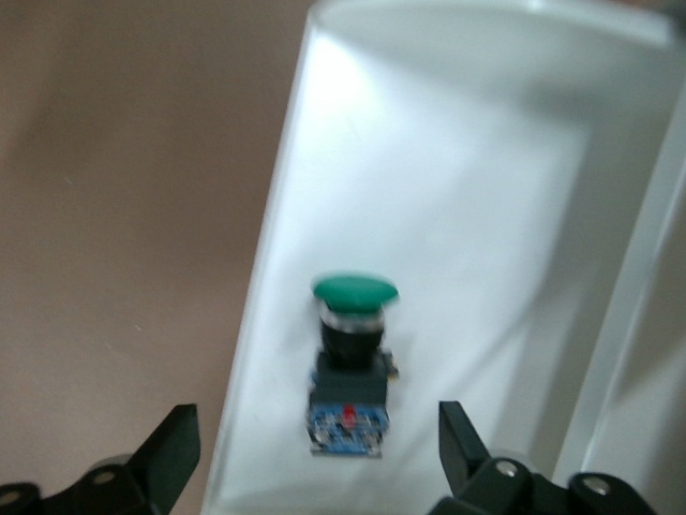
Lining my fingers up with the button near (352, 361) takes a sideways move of 0.6 in right.
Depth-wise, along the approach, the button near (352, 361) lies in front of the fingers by 3.7 in.
